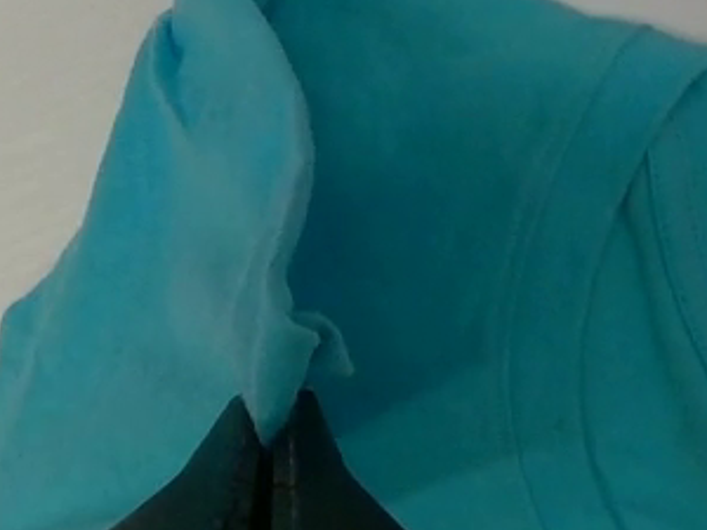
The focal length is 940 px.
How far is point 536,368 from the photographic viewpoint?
21.7 cm

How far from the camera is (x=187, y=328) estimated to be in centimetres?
21.6

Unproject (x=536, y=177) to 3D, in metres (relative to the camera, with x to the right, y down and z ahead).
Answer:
(0.041, -0.020, 0.215)

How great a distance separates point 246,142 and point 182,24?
4.5 cm

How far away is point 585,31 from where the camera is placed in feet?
0.713

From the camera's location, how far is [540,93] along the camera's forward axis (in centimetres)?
21.5

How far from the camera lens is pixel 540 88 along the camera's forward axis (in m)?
0.215

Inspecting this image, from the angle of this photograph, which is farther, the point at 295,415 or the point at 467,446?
the point at 467,446

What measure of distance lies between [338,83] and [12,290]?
0.346 feet

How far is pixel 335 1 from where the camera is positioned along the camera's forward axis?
226 mm

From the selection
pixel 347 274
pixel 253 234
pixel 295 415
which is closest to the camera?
pixel 295 415

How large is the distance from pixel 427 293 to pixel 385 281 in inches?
0.41

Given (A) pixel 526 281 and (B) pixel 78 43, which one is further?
(B) pixel 78 43

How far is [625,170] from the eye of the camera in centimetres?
21.0

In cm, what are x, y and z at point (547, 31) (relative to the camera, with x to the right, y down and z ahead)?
(4.5, -5.4, 21.8)

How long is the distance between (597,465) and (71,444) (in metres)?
0.129

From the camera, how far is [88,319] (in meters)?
0.233

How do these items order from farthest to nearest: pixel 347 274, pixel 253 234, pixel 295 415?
pixel 347 274, pixel 253 234, pixel 295 415

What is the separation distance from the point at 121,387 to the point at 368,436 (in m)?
0.062

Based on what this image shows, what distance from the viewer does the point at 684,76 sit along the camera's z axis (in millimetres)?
212

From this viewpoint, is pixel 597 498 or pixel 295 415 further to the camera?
pixel 597 498

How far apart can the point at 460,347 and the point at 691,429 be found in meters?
0.054

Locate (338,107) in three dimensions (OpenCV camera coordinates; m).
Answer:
(-0.004, -0.037, 0.223)
